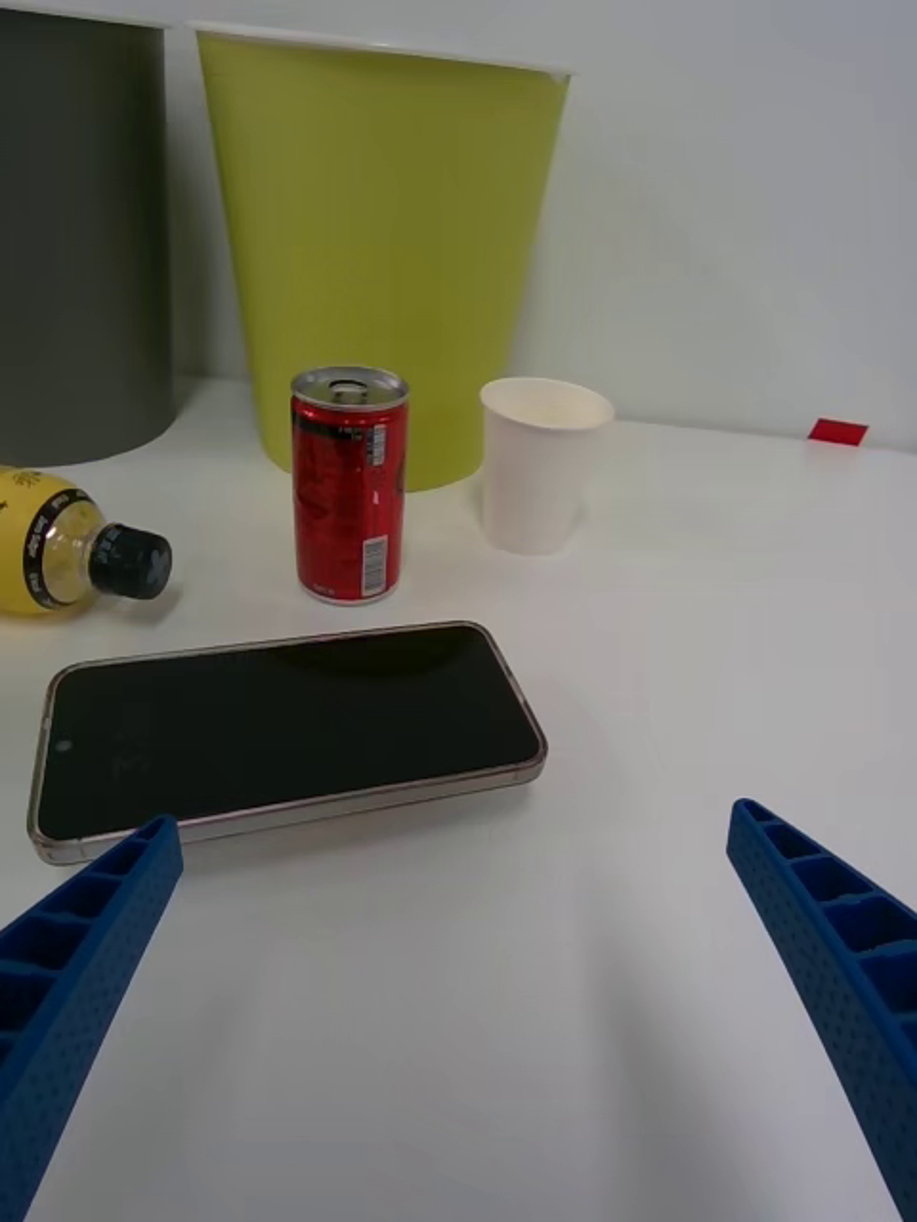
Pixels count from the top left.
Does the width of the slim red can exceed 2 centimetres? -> yes
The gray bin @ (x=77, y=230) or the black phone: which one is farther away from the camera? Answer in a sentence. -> Comparing the gray bin @ (x=77, y=230) with the black phone, the object at greater depth is the gray bin.
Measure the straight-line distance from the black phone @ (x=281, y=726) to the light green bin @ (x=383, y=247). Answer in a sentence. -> The black phone and the light green bin @ (x=383, y=247) are 25.8 centimetres apart.
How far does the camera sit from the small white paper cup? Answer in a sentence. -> From the viewpoint of this photo, the small white paper cup is 38.7 centimetres away.
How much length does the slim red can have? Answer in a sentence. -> Taking its longest dimension, the slim red can measures about 11.2 centimetres.
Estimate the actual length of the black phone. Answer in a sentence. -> The maximum extent of the black phone is roughly 16.3 centimetres.
